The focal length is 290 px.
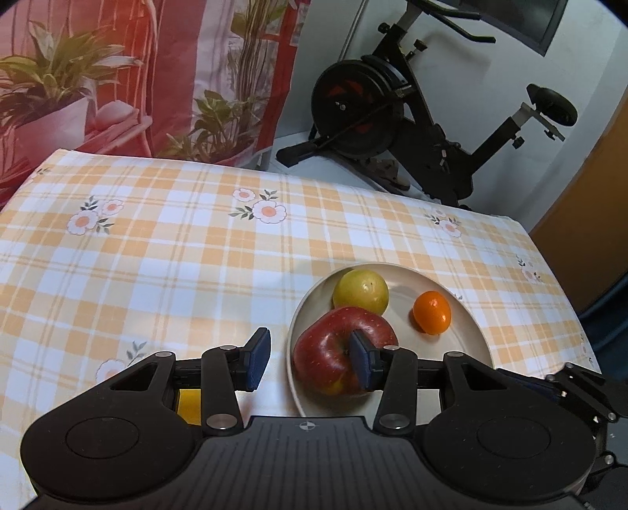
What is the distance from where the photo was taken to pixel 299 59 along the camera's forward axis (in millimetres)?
1134

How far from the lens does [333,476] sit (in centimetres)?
4.5

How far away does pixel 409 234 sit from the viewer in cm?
36.4

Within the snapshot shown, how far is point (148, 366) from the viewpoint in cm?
8.7

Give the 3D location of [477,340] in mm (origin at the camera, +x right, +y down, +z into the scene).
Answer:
(171, 75, 253)

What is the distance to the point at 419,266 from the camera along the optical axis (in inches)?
12.90

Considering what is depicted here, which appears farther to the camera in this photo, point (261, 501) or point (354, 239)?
point (354, 239)

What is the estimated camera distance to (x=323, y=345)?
0.164 metres

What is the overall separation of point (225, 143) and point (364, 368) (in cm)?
77.7

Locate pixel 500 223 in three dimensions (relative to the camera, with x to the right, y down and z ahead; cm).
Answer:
(37.9, -8.2, 48.2)

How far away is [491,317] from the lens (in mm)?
305

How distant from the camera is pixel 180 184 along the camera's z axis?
318mm

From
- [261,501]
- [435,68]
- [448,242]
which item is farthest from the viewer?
[435,68]

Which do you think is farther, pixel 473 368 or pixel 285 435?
pixel 473 368

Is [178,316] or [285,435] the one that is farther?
[178,316]

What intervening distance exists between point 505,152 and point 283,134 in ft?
3.649

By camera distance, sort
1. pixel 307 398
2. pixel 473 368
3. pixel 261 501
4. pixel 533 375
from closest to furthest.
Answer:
pixel 261 501 < pixel 473 368 < pixel 307 398 < pixel 533 375

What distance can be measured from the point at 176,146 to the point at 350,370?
2.145 feet

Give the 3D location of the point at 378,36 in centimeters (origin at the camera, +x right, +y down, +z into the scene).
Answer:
(35.5, -114.7, 110.9)

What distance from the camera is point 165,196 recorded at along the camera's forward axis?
29.8cm

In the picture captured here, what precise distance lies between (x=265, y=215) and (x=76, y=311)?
218 millimetres

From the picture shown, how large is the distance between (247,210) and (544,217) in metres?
0.817

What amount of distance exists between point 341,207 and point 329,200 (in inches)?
0.72
